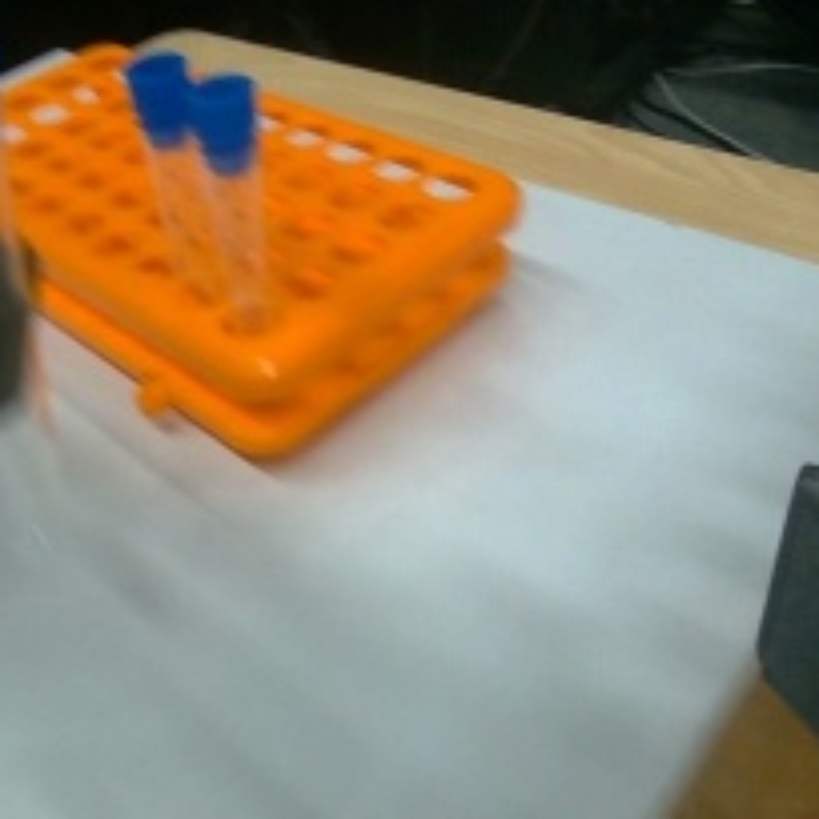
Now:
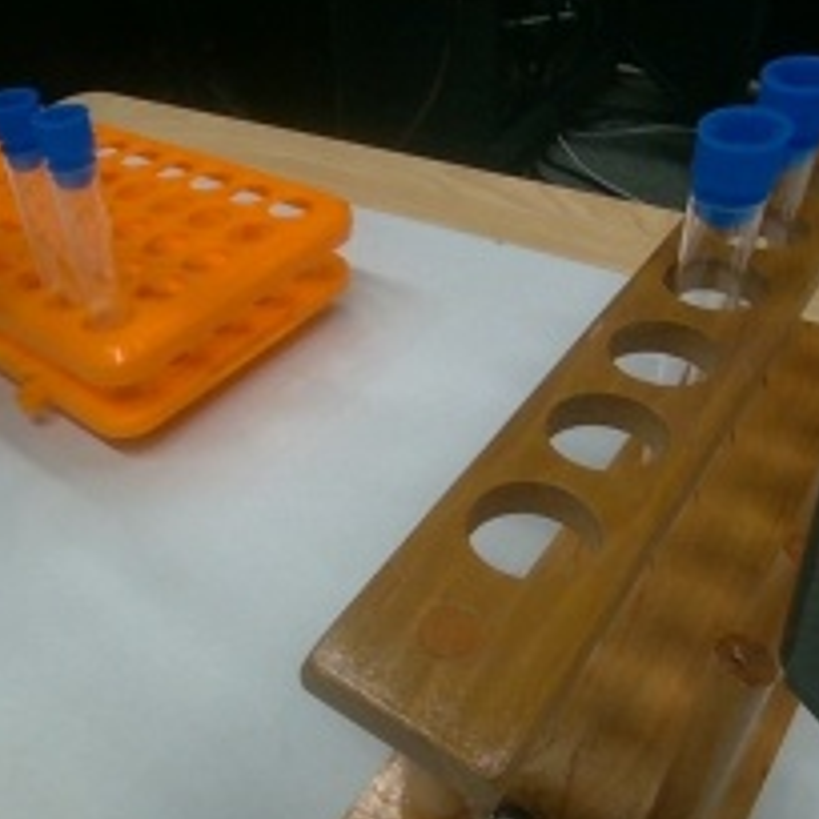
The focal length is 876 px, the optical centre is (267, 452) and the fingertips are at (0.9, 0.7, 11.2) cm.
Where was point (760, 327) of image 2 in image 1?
out of view
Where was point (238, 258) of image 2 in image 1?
[399, 249]
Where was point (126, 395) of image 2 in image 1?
[270, 407]
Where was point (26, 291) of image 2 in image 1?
[150, 278]
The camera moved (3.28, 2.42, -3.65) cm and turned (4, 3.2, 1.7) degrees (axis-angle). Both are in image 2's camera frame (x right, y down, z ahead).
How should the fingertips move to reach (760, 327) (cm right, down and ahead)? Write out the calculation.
In image 1: out of view, so can't triangulate
Estimated depth ≈ 18.6 cm
Right of the camera = (x - centre x) · depth / focal length = (760 - 267) · 18.6 / 876 = 10.5 cm
Down from the camera = (y - centre y) · depth / focal length = (327 - 452) · 18.6 / 876 = -2.7 cm
Offset = (right, down, depth) - fingertips = (10.5, -2.7, 18.6) - (0.9, 0.7, 11.2) = (9.6, -3.4, 7.4) cm
Is that point where the fingertips would close? no
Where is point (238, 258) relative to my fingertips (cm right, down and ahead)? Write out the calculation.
In image 1: (399, 249)
Lens distortion: small
With the camera's turn undone = (399, 249) rotated by (-4, -3.2, -1.7) degrees = (343, 311)
Disparity in x = 343 - 238 = 105 px
Pixels from centre = 343 - 267 = 76 px
Depth = (focal length · move right - pixels from centre · move ahead) / disparity = (876 · 3.28 - 76 · (-3.65)) / 105 = (2873.28 - (-277.4)) / 105 = 3150.68 / 105 = 30.0 cm
Right of the camera = (x - centre x) · depth / focal length = (238 - 267) · 30.0 / 876 = -1.0 cm
Down from the camera = (y - centre y) · depth / focal length = (258 - 452) · 30.0 / 876 = -6.6 cm
Offset = (right, down, depth) - fingertips = (-1.0, -6.6, 30.0) - (0.9, 0.7, 11.2) = (-1.9, -7.3, 18.8) cm
Is that point where the fingertips would close? no
